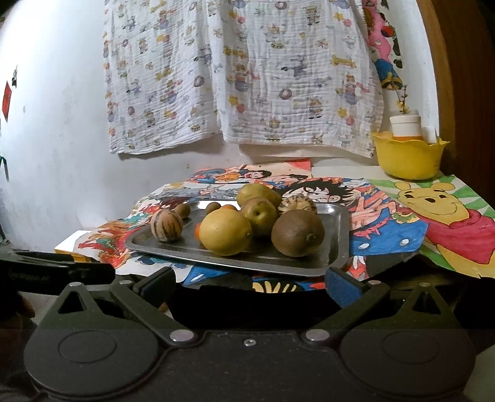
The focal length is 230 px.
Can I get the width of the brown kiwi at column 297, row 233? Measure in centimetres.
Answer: Looks like 6.0 centimetres.
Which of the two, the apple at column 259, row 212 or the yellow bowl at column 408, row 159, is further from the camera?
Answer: The yellow bowl.
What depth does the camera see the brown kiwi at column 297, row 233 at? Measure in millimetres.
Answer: 235 millimetres from the camera.
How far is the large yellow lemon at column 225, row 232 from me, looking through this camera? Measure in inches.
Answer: I'd estimate 9.9 inches.
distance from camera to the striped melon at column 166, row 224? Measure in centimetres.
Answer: I'd estimate 31.3 centimetres.
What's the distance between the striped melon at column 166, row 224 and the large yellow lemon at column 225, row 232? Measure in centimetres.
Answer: The distance is about 11.1 centimetres.
